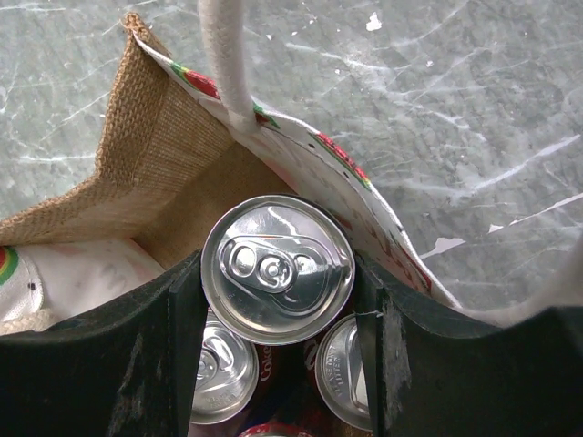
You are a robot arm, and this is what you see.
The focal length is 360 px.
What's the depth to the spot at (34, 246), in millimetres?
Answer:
167 millimetres
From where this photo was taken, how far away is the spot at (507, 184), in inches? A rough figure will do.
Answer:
10 inches
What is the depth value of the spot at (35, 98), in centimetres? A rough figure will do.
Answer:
30 centimetres
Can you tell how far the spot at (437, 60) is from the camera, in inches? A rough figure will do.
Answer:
11 inches
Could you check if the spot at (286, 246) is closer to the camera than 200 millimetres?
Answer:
Yes
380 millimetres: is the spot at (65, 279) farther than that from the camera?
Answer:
No
